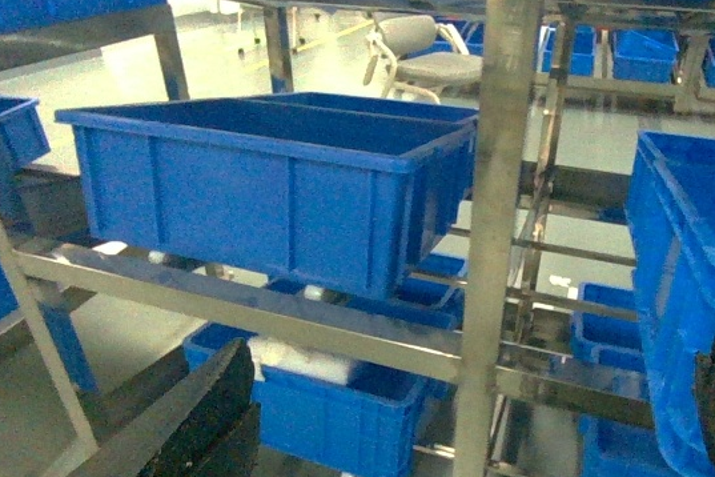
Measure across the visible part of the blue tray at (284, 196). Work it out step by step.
Real span ≈ 51.6 cm
Edge pixels: (82, 176), (455, 214)
Apparent span = √((455 − 82)² + (214 − 176)²) = 375 px
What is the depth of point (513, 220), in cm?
46.4
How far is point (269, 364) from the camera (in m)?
0.874
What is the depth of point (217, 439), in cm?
8.6
